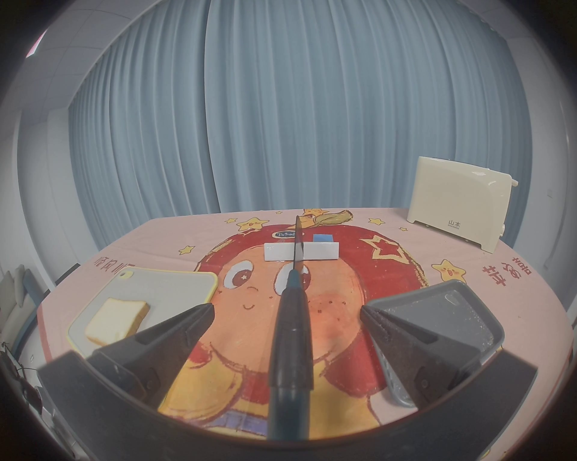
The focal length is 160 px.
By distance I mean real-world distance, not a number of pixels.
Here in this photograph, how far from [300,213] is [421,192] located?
0.306 meters

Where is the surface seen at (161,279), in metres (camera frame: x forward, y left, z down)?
(0.208, 0.209, 0.081)

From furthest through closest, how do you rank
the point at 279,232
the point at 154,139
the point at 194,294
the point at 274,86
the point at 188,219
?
the point at 154,139, the point at 274,86, the point at 188,219, the point at 279,232, the point at 194,294

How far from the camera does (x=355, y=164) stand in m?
0.816

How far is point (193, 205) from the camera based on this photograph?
1.035 metres

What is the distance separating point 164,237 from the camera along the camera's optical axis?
1.196 feet

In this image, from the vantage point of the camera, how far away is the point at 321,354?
0.112 metres

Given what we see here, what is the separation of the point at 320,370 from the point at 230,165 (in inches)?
40.74

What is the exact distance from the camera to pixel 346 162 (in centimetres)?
80.9

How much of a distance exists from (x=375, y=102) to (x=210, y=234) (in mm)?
1031

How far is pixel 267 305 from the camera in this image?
0.168 meters

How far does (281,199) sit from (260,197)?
0.462 feet

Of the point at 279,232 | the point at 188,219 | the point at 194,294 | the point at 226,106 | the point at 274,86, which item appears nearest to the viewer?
the point at 194,294

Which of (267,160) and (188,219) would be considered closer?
(188,219)

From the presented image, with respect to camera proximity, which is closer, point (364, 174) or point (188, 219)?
point (188, 219)

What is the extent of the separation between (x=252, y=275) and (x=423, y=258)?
10.73 inches

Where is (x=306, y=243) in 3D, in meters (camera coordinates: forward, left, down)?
(0.236, -0.028, 0.020)

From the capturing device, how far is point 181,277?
0.214 metres

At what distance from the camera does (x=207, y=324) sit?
0.082 metres

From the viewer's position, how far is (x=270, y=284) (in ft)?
0.651

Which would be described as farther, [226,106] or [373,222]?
[226,106]

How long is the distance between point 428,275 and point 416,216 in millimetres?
190

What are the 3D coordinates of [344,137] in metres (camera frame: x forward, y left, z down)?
(0.750, -0.308, -0.514)
